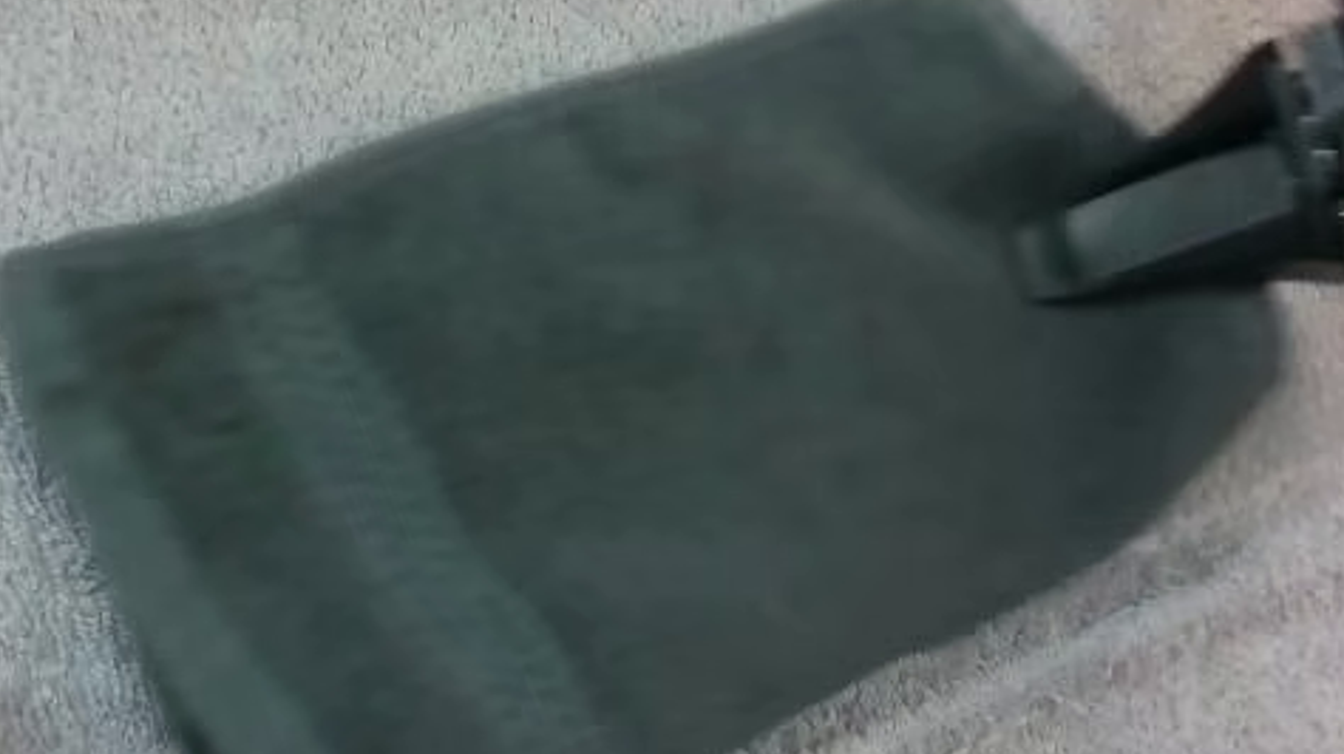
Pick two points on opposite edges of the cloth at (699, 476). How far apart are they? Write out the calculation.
Physical size ≈ 14.2 cm
Edges: (528, 100), (804, 707)
Size in the image = √((804 − 528)² + (707 − 100)²) = 667 px
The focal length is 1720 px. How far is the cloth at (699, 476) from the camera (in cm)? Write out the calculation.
Depth = focal length × physical size ÷ size in the image = 1720 × 14.2 ÷ 667 = 36.6 cm
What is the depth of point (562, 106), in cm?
37.6
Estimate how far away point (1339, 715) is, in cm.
41.8
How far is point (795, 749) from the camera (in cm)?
35.2
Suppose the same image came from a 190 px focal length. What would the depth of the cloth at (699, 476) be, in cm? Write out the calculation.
Depth = focal length × physical size ÷ size in the image = 190 × 14.2 ÷ 667 = 4.0 cm
